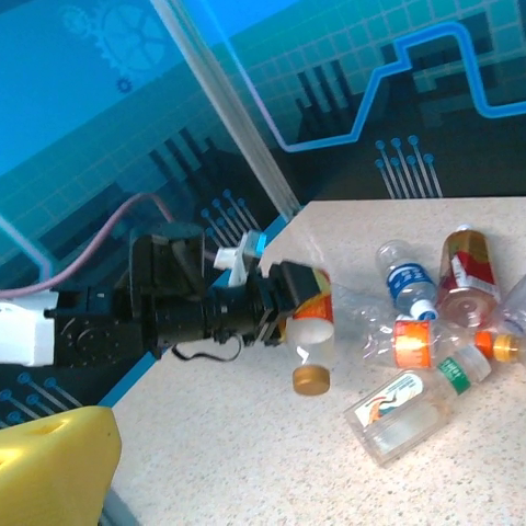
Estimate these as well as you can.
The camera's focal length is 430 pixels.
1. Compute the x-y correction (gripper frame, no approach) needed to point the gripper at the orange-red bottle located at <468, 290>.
Right by 0.168 m, down by 0.175 m.
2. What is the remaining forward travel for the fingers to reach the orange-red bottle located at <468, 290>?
Approximately 0.371 m.
